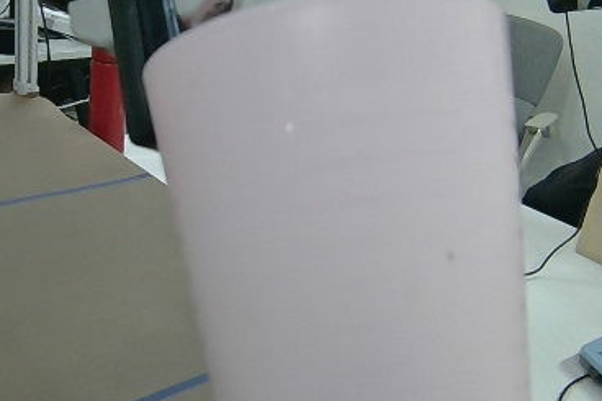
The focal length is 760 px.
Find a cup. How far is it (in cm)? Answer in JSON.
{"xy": [334, 131], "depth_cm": 14.9}
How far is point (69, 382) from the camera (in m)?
0.652
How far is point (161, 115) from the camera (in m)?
0.175
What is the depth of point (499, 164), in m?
0.163
